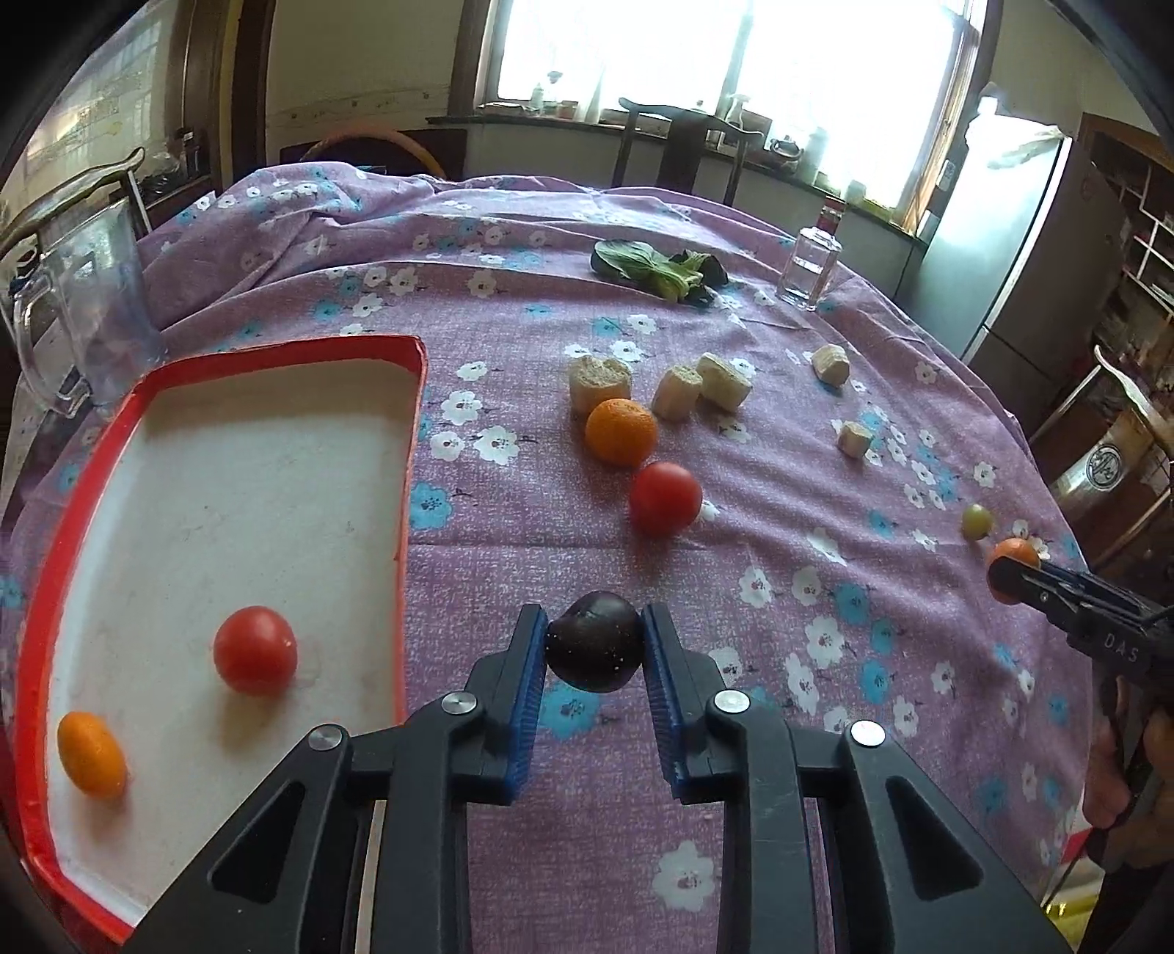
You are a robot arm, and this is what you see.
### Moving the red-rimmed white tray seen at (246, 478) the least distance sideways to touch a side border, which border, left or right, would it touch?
Left.

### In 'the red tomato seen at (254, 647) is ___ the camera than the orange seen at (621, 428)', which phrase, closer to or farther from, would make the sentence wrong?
Farther from.

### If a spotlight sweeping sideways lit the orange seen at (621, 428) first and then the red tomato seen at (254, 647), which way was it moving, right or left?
Left.

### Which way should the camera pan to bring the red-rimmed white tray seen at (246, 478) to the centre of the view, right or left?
Left.

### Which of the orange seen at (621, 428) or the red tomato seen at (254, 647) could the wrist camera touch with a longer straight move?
The orange.

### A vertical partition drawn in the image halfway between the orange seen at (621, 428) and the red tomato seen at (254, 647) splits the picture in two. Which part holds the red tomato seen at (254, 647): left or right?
Left.

